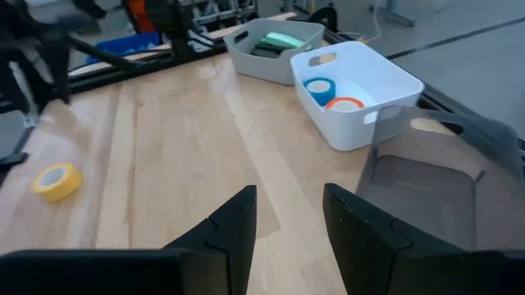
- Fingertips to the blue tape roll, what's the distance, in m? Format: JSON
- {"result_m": 0.416}
